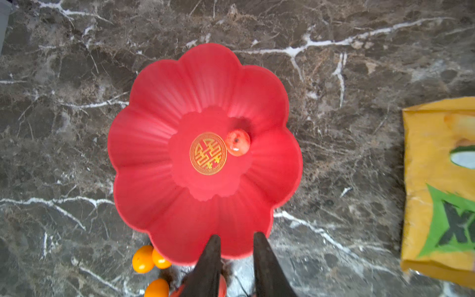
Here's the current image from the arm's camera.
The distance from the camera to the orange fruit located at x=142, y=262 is 9.3 inches.
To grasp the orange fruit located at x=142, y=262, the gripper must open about 1.1 inches.
